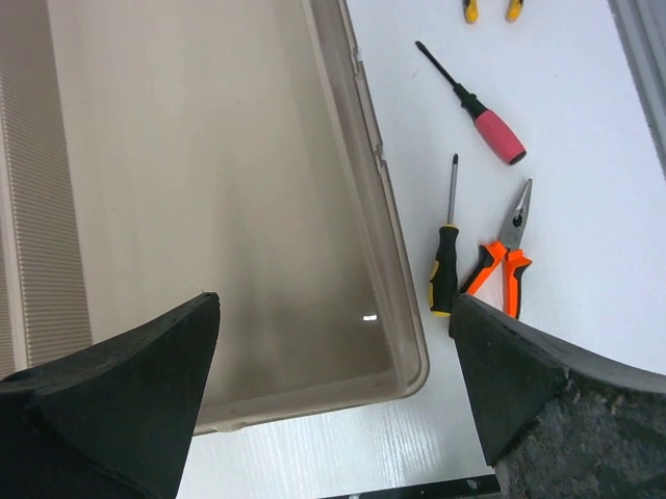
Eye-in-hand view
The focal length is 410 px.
If the fingertips moved straight toward the red-handled screwdriver located at (x=495, y=132) and could travel 8 inches, would they reach it? Answer in JSON.

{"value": false}

Would advancing the gripper 11 inches along its pointing direction carry the fingertips beyond the point level with the black-and-yellow screwdriver located at (x=442, y=288)? Answer in JSON.

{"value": true}

As pictured, is the black-and-yellow screwdriver located at (x=442, y=288) to the right or the left of the gripper fingers? Answer in JSON.

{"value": "right"}

